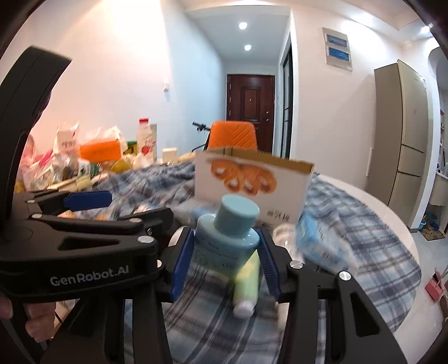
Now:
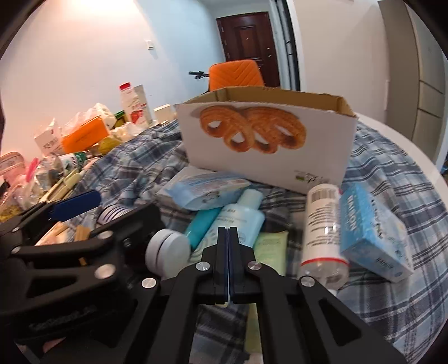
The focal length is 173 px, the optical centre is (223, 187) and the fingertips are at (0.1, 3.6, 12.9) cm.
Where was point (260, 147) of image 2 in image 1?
[247, 190]
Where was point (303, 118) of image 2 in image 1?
[276, 174]
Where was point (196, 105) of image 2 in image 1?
[210, 155]
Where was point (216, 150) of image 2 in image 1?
[217, 188]
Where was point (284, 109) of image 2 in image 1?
[267, 167]
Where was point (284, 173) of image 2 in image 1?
[260, 210]
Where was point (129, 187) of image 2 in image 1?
[145, 201]
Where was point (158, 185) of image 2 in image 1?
[169, 206]
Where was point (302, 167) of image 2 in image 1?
[272, 206]
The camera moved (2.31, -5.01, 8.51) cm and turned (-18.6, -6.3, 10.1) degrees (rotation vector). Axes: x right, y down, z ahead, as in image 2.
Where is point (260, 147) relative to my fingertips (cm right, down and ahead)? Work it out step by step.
Same point in image 1: (247, 190)
Lens distortion: too large to triangulate
Estimated depth ≈ 17.4 cm
Right of the camera ≈ 3.9 cm
Down from the camera ≈ -4.1 cm
From the fingertips = (right, down, depth) − fingertips = (3.9, -4.1, 17.4) − (0.1, 3.6, 12.9) = (3.8, -7.7, 4.5) cm
Is that point where the fingertips would close? no
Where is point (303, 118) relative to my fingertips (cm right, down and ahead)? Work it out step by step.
Same point in image 1: (276, 174)
Lens distortion: too large to triangulate
Estimated depth ≈ 13.1 cm
Right of the camera ≈ 7.0 cm
Down from the camera ≈ -6.0 cm
From the fingertips = (right, down, depth) − fingertips = (7.0, -6.0, 13.1) − (0.1, 3.6, 12.9) = (6.9, -9.6, 0.2) cm
Is that point where the fingertips would close? no
